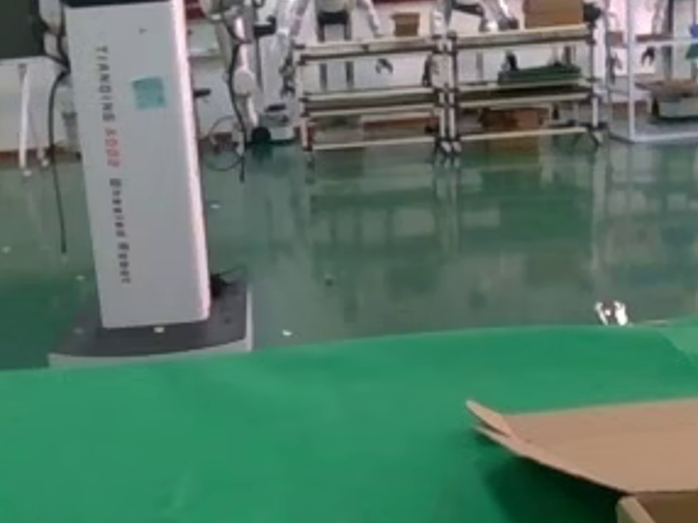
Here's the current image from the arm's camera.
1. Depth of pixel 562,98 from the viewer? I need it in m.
Roughly 6.087 m.
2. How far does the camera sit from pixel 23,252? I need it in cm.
It's about 465.6 cm away.
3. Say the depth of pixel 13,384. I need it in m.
Roughly 0.812 m.
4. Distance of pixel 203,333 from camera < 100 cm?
nope
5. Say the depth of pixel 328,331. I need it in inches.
It's 128.8 in away.
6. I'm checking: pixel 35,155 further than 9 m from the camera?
nope
